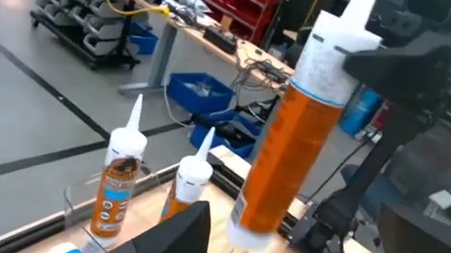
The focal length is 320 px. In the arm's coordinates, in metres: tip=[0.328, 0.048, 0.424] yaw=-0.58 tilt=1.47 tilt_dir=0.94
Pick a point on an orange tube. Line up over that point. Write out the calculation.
Orange tube: pixel (285, 150)
Spot straight below the gripper: below the image
Error right in the image ≈ 0.022 m
Error up in the image ≈ 0.145 m
Image right, in the arm's axes = (cos(yaw), sin(yaw)) = (cos(-0.58), sin(-0.58)) = (0.836, -0.548)
Image up, in the arm's axes = (-sin(yaw), cos(yaw)) = (0.548, 0.836)
Move = error right × image right + error up × image up = 0.022 × (0.836, -0.548) + 0.145 × (0.548, 0.836) = (0.098, 0.109) m
Target = tip + move = (0.328, 0.048) + (0.098, 0.109) = (0.426, 0.157) m
Length of the move = √(0.098² + 0.109²) = 0.147 m
Lined up to begin with (within 0.02 m)? 0.147 ≥ 0.02, so no
